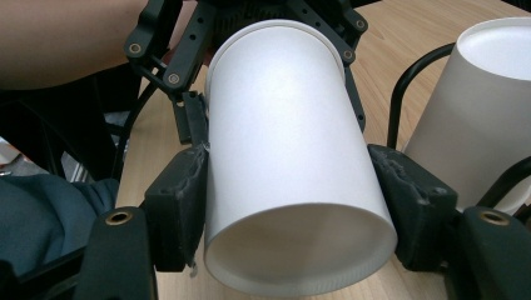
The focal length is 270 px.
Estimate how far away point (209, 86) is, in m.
0.130
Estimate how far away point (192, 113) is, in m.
0.127
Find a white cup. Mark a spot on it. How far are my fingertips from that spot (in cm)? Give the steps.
Where the fingertips would meet: pixel (286, 165), depth ≈ 11.2 cm
White cup: pixel (301, 234), depth ≈ 7.2 cm
Forward = object depth - fingertip depth = 7.2 - 11.2 = -4.0 cm
Right of the fingertips ≈ 0.1 cm
Down from the fingertips ≈ 1.6 cm
Distance = √(forward² + right² + down²) = √((-4.0)² + 0.1² + 1.6²) = 4.3 cm
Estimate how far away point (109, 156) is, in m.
0.472
